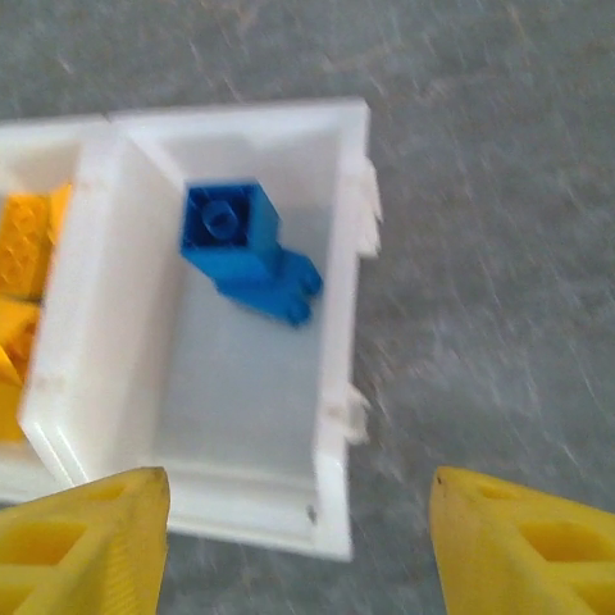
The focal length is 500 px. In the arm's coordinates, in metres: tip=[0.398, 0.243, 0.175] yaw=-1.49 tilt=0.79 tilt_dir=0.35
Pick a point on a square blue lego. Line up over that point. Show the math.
Square blue lego: at (229, 242)
Going straight down, the gripper lands at: (386, 472)
Offset right in the image ~ -0.051 m
Offset up in the image ~ 0.092 m
Image right, in the arm's axes = (cos(yaw), sin(yaw)) = (cos(-1.49), sin(-1.49)) = (0.081, -0.997)
Image up, in the arm's axes = (-sin(yaw), cos(yaw)) = (0.997, 0.081)
Move = offset right * image right + offset up * image up = -0.051 * (0.081, -0.997) + 0.092 * (0.997, 0.081) = (0.088, 0.058) m
Target = tip + move = (0.398, 0.243) + (0.088, 0.058) = (0.486, 0.301) m
Distance to move = sqrt(0.088**2 + 0.058**2) = 0.105 m
Lined up before moving (within 0.02 m)? 0.105 >= 0.02, so no
